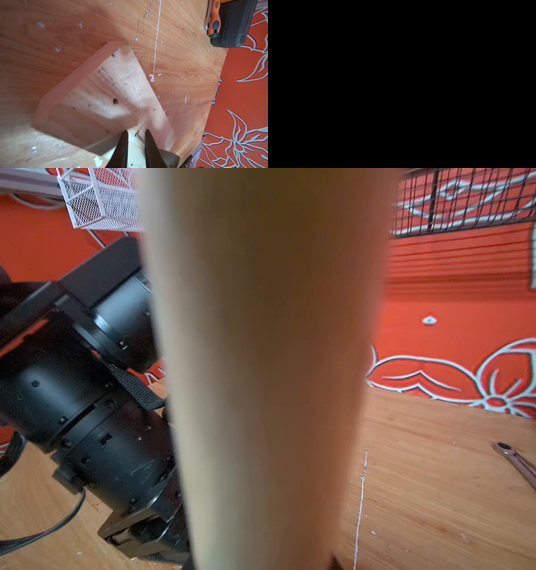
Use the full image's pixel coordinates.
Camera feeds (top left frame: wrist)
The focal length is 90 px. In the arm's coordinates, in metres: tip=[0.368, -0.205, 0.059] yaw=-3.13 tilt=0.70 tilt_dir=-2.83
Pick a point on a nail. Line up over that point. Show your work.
Nail: at (137, 134)
Going straight down, the gripper lands at: (132, 131)
Gap right in the image ≈ 0.007 m
Gap up in the image ≈ -0.009 m
Image right, in the arm's axes = (cos(yaw), sin(yaw)) = (cos(-3.13), sin(-3.13)) = (-1.000, -0.012)
Image up, in the arm's axes = (-sin(yaw), cos(yaw)) = (0.012, -1.000)
Move = gap right * image right + gap up * image up = 0.007 * (-1.000, -0.012) + (-0.009) * (0.012, -1.000) = (-0.007, 0.009) m
Target = tip + move = (0.368, -0.205) + (-0.007, 0.009) = (0.361, -0.196) m
Length of the move = sqrt((-0.007)^2 + 0.009^2) = 0.011 m
Lined up already (within 0.02 m)? 0.011 < 0.02, so yes
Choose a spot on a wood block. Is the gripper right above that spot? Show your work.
Wood block: at (110, 81)
Going straight down, the gripper lands at: (132, 131)
Gap right in the image ≈ -0.019 m
Gap up in the image ≈ 0.054 m
Image right, in the arm's axes = (cos(yaw), sin(yaw)) = (cos(-3.13), sin(-3.13)) = (-1.000, -0.012)
Image up, in the arm's axes = (-sin(yaw), cos(yaw)) = (0.012, -1.000)
Move = gap right * image right + gap up * image up = -0.019 * (-1.000, -0.012) + 0.054 * (0.012, -1.000) = (0.020, -0.054) m
Target = tip + move = (0.368, -0.205) + (0.020, -0.054) = (0.388, -0.259) m
Length of the move = sqrt(0.020^2 + (-0.054)^2) = 0.058 m
Lined up (within 0.02 m)? 0.058 >= 0.02, so no
